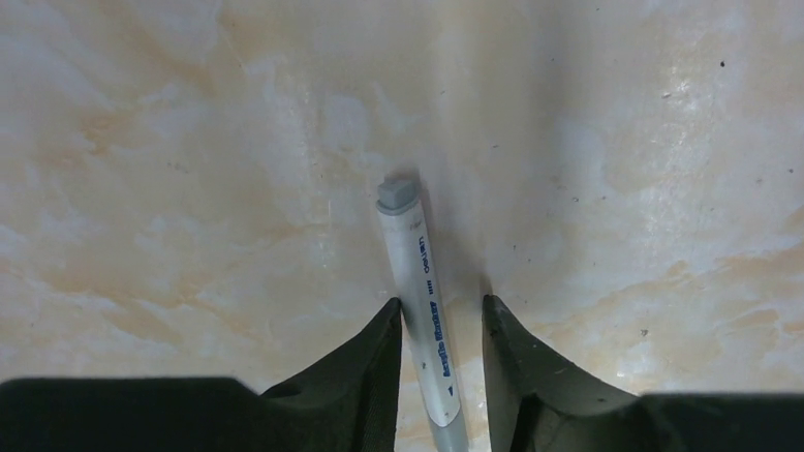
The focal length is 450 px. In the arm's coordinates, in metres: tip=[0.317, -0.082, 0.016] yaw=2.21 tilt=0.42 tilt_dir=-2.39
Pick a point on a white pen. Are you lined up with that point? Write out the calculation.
White pen: pixel (403, 219)
Going straight down, the gripper lands at: (445, 305)
Gap right in the image ~ -0.012 m
Gap up in the image ~ 0.033 m
Image right, in the arm's axes = (cos(yaw), sin(yaw)) = (cos(2.21), sin(2.21)) = (-0.597, 0.803)
Image up, in the arm's axes = (-sin(yaw), cos(yaw)) = (-0.803, -0.597)
Move = gap right * image right + gap up * image up = -0.012 * (-0.597, 0.803) + 0.033 * (-0.803, -0.597) = (-0.019, -0.029) m
New position = tip + move = (0.317, -0.082) + (-0.019, -0.029) = (0.298, -0.111) m
Distance to move = sqrt((-0.019)**2 + (-0.029)**2) = 0.035 m
Lined up (within 0.02 m)? 0.035 >= 0.02, so no
